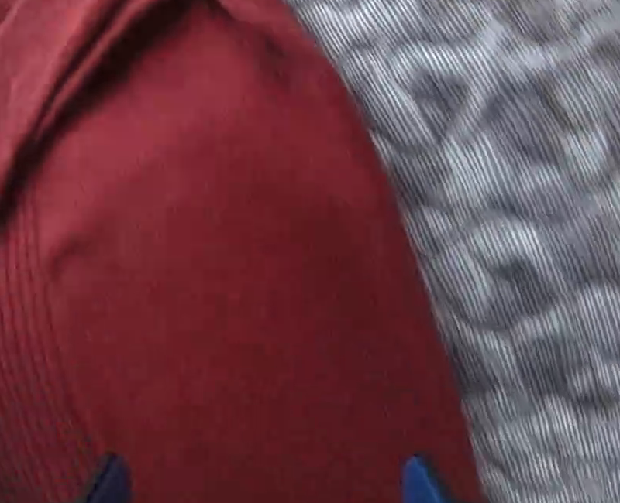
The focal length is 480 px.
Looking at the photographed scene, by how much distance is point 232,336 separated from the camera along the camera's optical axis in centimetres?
20.1

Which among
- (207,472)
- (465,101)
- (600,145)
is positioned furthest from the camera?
(207,472)

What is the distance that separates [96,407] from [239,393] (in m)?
0.127

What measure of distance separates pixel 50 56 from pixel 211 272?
210 millimetres

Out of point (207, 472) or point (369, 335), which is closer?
point (369, 335)

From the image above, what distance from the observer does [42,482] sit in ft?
1.066

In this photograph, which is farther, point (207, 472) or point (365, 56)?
point (207, 472)

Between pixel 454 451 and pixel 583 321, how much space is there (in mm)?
66

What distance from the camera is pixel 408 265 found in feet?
0.527

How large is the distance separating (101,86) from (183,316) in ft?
0.488

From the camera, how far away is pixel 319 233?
175 millimetres

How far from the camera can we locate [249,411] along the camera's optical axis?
0.201 m

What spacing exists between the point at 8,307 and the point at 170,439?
21.0cm

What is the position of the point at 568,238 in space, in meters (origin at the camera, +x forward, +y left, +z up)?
(0.136, -0.082, 0.007)

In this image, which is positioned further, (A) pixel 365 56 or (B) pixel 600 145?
(A) pixel 365 56

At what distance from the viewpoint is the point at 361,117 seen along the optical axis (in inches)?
6.56

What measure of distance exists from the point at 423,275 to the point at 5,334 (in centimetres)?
35.2

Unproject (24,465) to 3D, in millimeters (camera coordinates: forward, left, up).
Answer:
(337, 257, -183)

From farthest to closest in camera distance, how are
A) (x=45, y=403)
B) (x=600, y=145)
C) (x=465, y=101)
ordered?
(x=45, y=403) → (x=465, y=101) → (x=600, y=145)

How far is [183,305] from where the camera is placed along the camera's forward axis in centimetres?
21.6

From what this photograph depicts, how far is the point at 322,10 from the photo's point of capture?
17.1 cm

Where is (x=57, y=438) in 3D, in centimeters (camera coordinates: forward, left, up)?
(30.2, 19.1, -13.6)

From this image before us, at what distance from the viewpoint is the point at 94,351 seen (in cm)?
26.2
